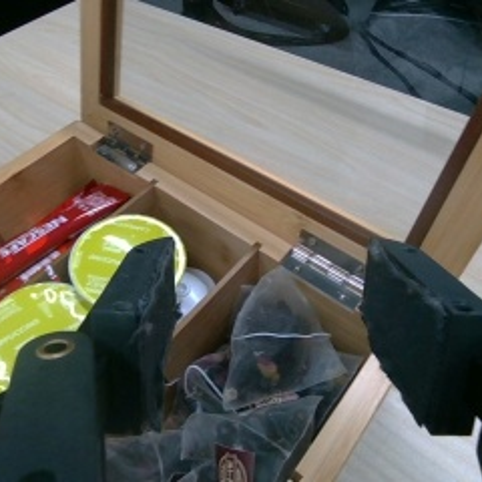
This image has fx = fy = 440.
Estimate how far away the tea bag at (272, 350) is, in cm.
18.3
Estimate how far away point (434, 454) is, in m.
0.215
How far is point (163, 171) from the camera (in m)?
0.239
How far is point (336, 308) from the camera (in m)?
0.191
